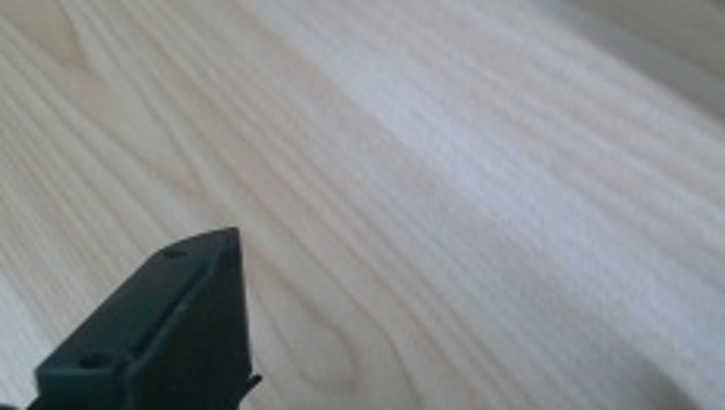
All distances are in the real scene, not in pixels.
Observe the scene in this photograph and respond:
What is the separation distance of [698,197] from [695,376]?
36mm

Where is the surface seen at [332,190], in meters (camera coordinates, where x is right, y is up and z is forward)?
(-0.006, 0.003, 0.140)

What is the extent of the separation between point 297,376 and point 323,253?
24 mm

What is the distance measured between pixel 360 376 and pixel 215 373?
3.9cm

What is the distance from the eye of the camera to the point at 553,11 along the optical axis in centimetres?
15.8

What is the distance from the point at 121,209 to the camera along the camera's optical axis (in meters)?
0.146

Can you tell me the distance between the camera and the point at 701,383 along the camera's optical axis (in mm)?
109

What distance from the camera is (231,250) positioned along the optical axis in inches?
3.61

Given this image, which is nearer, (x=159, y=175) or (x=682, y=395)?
(x=682, y=395)

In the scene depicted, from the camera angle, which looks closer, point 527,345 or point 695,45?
point 527,345

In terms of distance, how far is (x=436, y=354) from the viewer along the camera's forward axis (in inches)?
4.67

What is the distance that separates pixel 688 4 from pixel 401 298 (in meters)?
0.097

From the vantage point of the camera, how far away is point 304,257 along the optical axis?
13.3cm

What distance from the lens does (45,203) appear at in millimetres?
149

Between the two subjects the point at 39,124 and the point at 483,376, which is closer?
the point at 483,376

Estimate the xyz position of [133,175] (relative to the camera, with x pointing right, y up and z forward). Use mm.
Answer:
(-48, 6, 150)

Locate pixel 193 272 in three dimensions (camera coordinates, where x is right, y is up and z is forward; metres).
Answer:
(-0.020, -0.008, 0.083)

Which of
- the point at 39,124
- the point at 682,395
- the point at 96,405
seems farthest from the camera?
the point at 39,124

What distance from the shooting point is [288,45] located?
16.4cm

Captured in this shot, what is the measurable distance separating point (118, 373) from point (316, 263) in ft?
0.228

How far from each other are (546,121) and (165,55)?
91 millimetres

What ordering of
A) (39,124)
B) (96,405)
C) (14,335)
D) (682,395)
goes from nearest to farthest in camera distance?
(96,405), (682,395), (14,335), (39,124)

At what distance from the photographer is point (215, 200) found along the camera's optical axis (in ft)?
0.470
